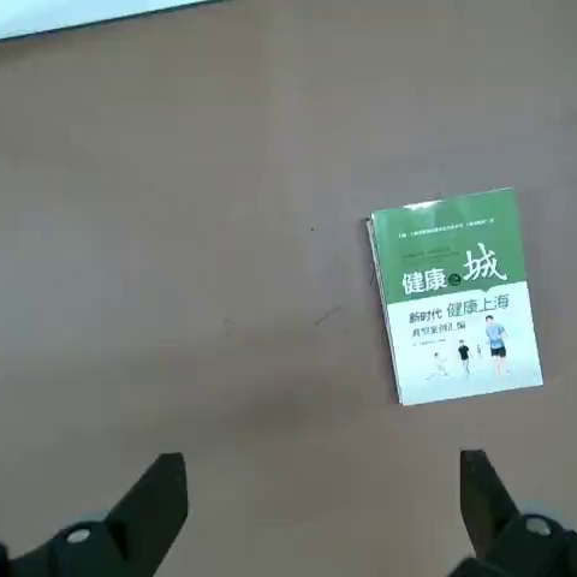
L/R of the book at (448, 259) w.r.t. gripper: right
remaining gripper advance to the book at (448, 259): 41 cm
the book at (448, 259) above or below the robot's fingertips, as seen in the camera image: above
